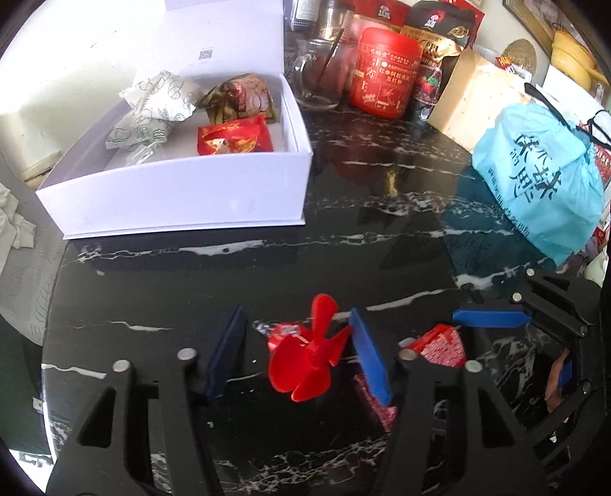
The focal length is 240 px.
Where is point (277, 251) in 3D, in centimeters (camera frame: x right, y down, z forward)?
(-1.4, 0.5, 15.6)

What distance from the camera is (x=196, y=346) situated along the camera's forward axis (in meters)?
0.076

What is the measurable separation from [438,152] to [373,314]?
287 mm

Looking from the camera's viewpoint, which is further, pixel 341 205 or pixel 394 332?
pixel 341 205

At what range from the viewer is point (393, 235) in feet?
0.575

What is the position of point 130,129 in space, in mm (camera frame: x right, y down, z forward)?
(-190, -131, 190)

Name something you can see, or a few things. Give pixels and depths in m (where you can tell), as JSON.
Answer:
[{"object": "brown paper bag", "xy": [477, 103]}, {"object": "white open box", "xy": [183, 202], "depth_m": 0.136}, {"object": "light blue plastic bag", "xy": [546, 179]}, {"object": "red plastic propeller", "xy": [309, 355], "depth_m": 0.091}, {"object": "glass mug", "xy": [320, 84]}, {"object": "red canister", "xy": [385, 73], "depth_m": 0.263}]

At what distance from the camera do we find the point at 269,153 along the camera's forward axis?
121 millimetres

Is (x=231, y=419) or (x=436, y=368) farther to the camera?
(x=231, y=419)

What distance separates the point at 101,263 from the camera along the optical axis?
0.132m

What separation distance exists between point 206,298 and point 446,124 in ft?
1.546

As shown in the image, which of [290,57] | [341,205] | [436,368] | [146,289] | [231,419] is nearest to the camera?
[436,368]

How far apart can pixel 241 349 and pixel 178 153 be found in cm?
19.8

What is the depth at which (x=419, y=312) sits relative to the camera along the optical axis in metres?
0.137

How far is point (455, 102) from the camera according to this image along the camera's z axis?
0.300 meters

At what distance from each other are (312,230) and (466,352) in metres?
0.146

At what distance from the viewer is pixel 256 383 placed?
0.345 feet

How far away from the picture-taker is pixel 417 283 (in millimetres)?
151
